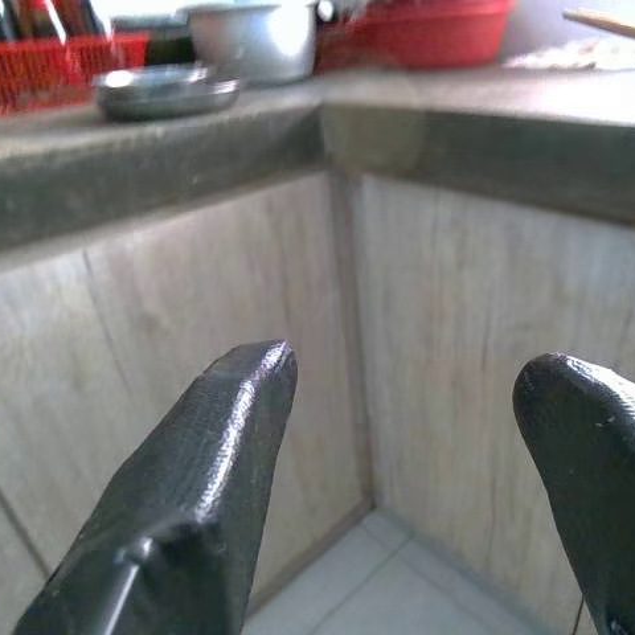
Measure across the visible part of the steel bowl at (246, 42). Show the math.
Real size: about 20.1 cm
Endpoints: (193, 42), (315, 42)
Size in pixels = 315 - 193 = 122 px
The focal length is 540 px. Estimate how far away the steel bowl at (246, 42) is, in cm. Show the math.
Distance from the camera = focal length * real size / size in pixels = 540 * 20.1 / 122 = 89.0 cm
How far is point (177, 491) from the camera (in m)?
0.060
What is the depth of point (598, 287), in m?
0.552
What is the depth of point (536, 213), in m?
0.563
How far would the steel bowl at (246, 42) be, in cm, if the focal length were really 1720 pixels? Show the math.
Distance from the camera = focal length * real size / size in pixels = 1720 * 20.1 / 122 = 283.4 cm
